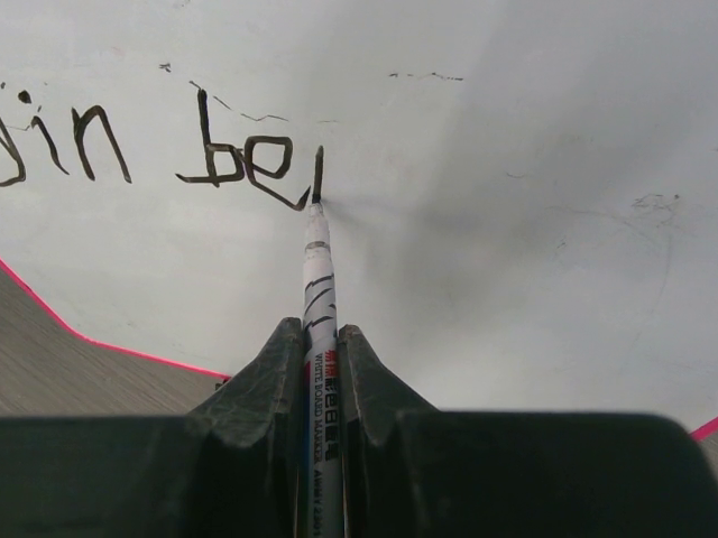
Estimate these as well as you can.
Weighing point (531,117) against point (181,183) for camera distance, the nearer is point (531,117).
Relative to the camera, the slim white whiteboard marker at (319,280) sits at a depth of 14.3 centimetres.
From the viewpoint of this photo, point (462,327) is 22.7 centimetres away.
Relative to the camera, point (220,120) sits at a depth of 16.1 centimetres.
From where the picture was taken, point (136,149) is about 18.3 centimetres away.
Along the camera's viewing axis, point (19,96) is 17.5 centimetres out.
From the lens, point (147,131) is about 17.3 centimetres away.
